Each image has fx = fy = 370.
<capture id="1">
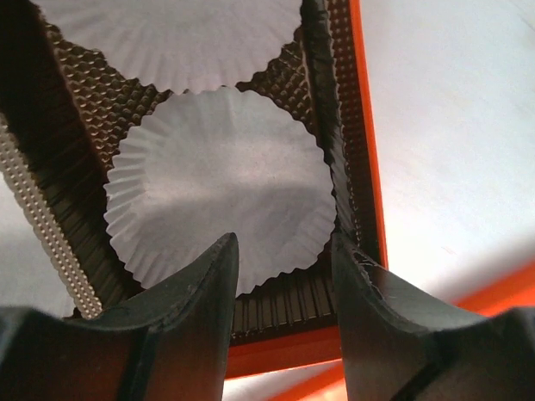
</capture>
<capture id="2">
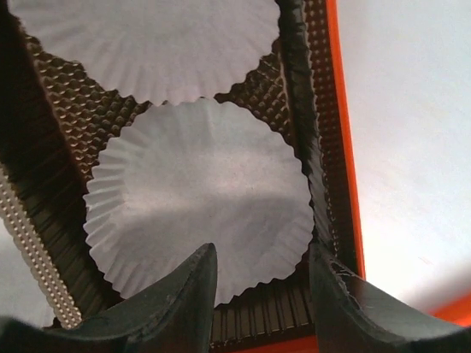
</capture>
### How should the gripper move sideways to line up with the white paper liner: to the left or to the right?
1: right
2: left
2: left

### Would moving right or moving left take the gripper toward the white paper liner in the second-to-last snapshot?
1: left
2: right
1: left

